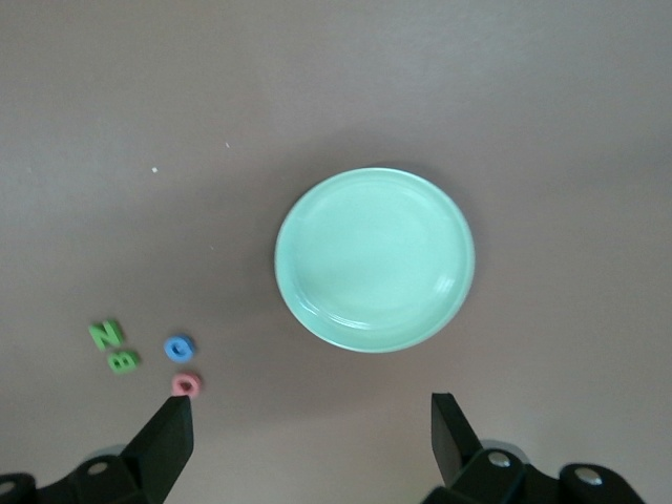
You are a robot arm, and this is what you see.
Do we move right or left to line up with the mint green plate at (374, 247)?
Right
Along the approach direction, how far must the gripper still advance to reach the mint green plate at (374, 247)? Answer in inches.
10.5 in
